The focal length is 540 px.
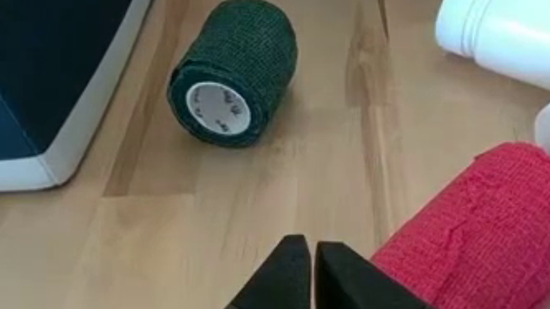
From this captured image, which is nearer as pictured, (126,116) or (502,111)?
(502,111)

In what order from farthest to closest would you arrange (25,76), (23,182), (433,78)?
(433,78)
(23,182)
(25,76)

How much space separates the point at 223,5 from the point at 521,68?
0.13 m

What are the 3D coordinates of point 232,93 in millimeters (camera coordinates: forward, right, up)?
(226, -18, 26)

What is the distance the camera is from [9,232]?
0.780 feet

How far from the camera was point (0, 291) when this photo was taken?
216 mm

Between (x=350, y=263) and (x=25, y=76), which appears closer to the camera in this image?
(x=350, y=263)

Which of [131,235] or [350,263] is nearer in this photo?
[350,263]

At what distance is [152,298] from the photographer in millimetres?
202

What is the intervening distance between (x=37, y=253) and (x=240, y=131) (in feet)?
0.34

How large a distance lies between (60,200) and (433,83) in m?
0.18

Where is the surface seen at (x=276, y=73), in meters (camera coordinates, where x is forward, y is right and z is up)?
(0.234, 0.000, 0.035)

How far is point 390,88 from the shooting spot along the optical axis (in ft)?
0.85

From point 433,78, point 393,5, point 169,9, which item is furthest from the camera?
point 169,9

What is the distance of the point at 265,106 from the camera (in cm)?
22.9

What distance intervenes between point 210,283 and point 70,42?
124 millimetres

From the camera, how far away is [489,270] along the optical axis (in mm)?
153

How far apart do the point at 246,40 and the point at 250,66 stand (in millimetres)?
13

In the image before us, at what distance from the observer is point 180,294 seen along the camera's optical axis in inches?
7.92

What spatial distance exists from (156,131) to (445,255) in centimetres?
16.2

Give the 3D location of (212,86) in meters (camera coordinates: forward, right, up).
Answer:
(0.230, -0.027, 0.029)

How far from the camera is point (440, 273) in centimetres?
15.1

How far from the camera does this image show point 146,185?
0.24 meters
